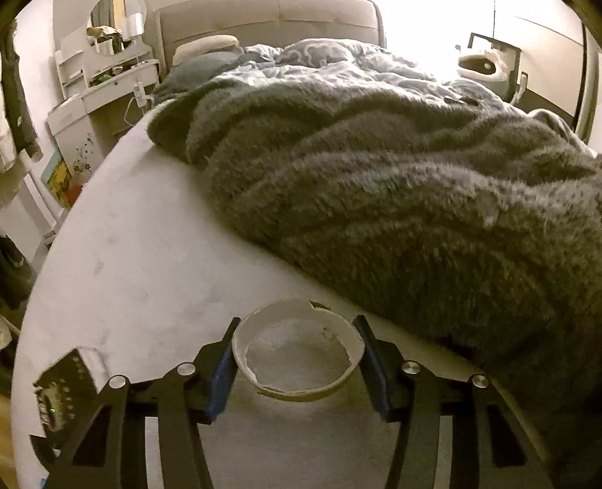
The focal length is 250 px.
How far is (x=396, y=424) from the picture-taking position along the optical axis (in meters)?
0.086

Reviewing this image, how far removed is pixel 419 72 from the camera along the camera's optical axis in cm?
78.7

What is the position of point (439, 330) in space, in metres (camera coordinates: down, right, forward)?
(0.040, 0.066, 0.099)

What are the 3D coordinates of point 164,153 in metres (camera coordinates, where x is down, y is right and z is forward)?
(-0.146, -0.213, 0.326)

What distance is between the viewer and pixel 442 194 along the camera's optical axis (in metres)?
0.092

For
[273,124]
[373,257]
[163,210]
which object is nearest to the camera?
[373,257]

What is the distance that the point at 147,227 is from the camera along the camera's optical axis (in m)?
0.200

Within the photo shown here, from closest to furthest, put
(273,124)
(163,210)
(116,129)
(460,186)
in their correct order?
1. (460,186)
2. (273,124)
3. (163,210)
4. (116,129)

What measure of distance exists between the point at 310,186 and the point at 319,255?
39 millimetres

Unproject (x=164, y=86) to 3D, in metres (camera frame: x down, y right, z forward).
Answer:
(-0.664, -0.559, 0.749)

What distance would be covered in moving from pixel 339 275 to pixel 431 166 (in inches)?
2.98

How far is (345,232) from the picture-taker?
0.393 ft

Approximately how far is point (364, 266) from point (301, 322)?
4.4cm

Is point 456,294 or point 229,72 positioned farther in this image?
point 229,72

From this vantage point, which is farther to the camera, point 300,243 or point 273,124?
point 273,124

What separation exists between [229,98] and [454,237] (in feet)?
0.695

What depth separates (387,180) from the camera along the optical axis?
0.115 metres

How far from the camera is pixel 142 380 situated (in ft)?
0.343

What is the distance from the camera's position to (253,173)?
16.4cm

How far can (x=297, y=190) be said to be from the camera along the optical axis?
138mm

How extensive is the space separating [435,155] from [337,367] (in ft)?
0.561

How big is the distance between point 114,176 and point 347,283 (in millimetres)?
395

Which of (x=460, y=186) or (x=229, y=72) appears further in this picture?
(x=229, y=72)
